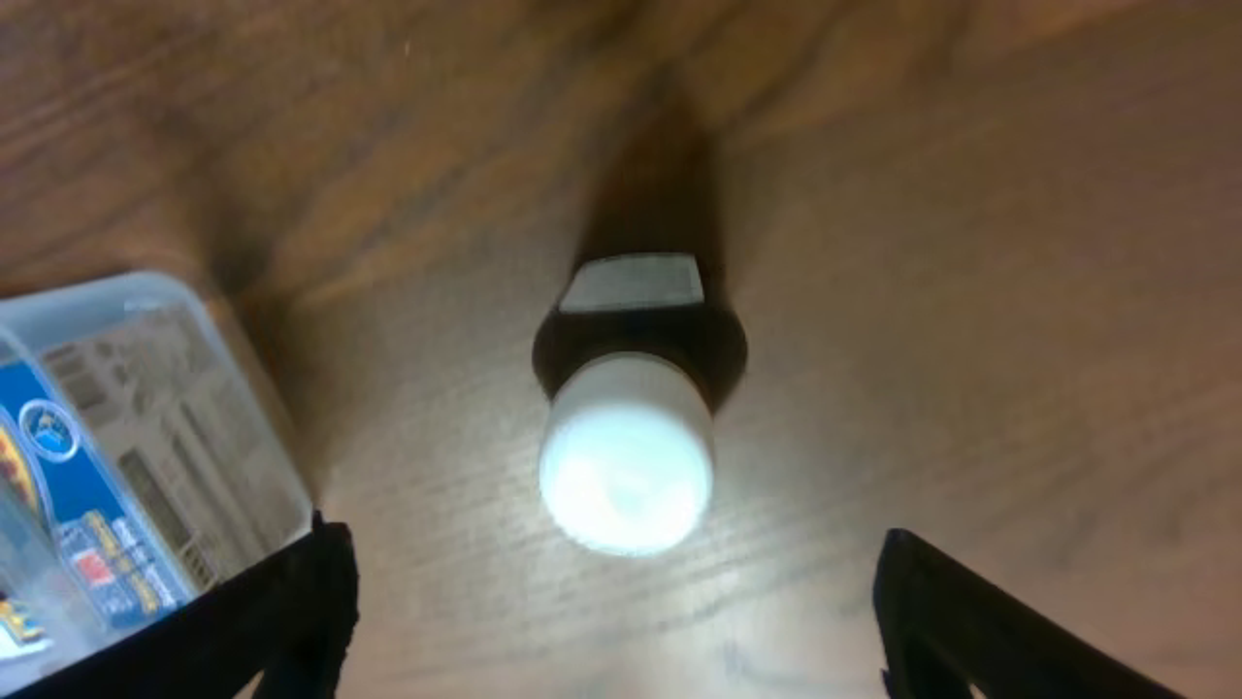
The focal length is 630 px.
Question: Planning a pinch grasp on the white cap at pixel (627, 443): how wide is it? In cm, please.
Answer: approx. 2.7 centimetres

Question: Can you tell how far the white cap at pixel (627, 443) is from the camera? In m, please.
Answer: approx. 0.099 metres

